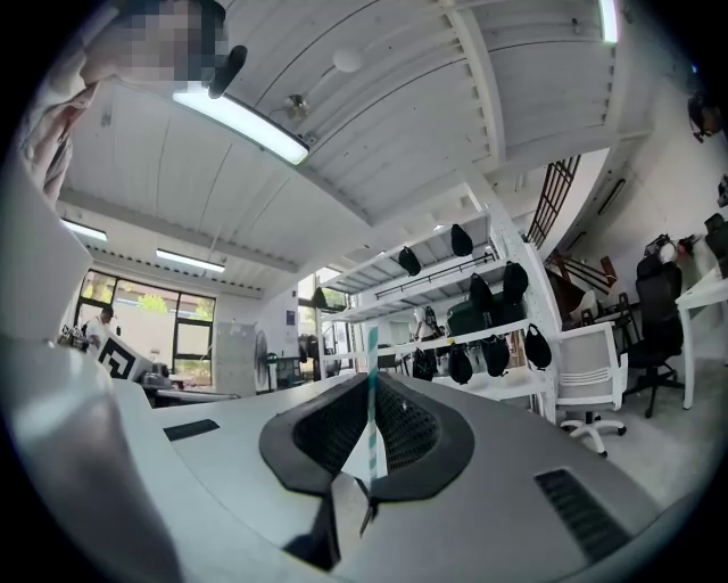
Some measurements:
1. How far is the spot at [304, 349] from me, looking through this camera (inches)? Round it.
190 in or so.
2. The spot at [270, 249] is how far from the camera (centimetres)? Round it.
Approximately 287 cm.
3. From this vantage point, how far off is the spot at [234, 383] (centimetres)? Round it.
The camera is 297 cm from the spot at [234, 383].
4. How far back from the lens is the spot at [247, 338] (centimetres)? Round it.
The depth is 353 cm.
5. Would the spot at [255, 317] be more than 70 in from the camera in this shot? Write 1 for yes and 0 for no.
1
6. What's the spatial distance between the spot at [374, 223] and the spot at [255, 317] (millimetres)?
I'd say 3893 mm.
